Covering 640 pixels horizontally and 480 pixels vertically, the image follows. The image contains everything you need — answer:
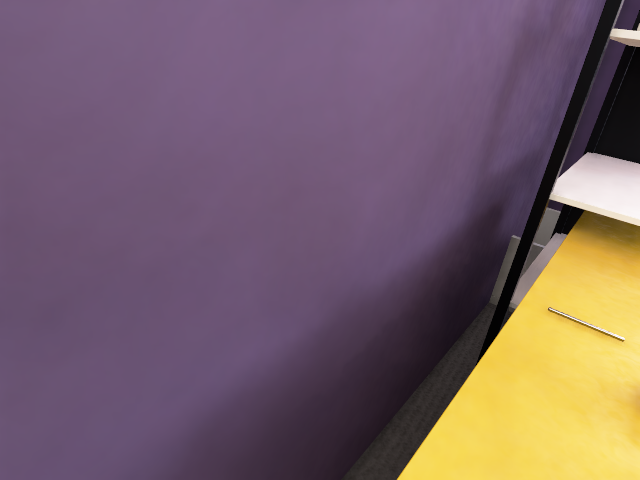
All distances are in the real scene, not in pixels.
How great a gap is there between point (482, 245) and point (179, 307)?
1.576 meters

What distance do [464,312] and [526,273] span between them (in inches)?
16.73

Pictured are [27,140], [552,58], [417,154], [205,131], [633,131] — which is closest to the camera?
[27,140]

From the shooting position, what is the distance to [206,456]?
0.767 meters

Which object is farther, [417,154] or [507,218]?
[507,218]

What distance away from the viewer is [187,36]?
0.454 meters

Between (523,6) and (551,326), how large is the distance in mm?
861

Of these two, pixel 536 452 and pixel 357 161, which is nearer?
pixel 536 452

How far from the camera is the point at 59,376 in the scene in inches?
18.81

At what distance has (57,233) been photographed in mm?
420

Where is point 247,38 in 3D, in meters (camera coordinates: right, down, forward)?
(-0.082, -0.229, 0.515)

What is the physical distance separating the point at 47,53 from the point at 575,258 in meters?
1.315

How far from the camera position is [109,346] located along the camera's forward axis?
51.7cm

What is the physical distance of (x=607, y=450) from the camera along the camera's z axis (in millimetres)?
667

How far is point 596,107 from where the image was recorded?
278.9 cm

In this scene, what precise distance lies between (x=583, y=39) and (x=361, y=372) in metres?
1.827

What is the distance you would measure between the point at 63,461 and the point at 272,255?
37.0 cm

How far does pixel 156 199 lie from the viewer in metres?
0.495

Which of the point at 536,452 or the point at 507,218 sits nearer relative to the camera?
the point at 536,452

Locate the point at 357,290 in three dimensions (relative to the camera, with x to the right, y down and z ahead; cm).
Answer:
(8.5, 11.4, 102.4)

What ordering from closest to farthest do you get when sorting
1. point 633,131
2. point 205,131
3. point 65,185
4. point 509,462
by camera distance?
point 65,185
point 205,131
point 509,462
point 633,131

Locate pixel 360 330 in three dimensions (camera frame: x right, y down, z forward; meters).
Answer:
(0.101, 0.225, 1.129)

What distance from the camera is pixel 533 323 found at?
0.947 m
